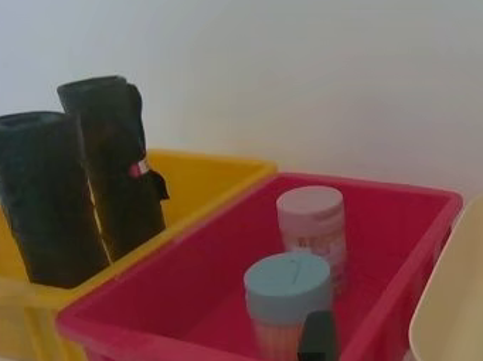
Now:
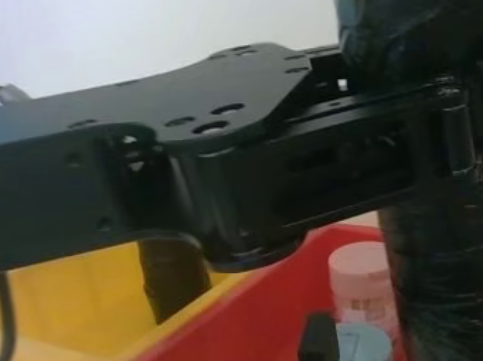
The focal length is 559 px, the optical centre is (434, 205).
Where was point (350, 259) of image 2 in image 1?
[297, 202]
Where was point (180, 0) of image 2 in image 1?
out of view
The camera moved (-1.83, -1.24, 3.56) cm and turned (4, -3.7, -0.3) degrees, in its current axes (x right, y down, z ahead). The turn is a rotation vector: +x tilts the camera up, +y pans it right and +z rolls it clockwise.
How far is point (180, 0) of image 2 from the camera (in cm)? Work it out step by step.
Match in image 1: out of view, so can't triangulate
Estimated depth ≈ 52.7 cm
